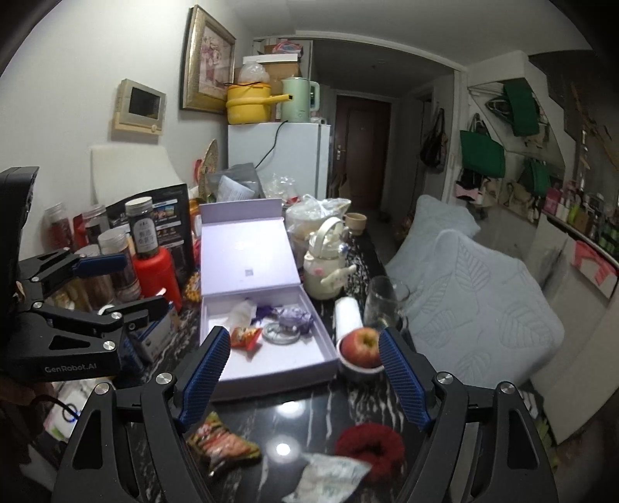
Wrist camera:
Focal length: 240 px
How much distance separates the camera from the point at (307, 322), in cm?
44.6 cm

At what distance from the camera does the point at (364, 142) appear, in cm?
341.4 cm

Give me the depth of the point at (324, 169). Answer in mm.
1093 mm

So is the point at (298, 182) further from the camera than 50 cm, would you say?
yes

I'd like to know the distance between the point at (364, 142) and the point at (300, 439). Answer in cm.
396.1 cm

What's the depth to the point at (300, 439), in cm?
27.9 cm

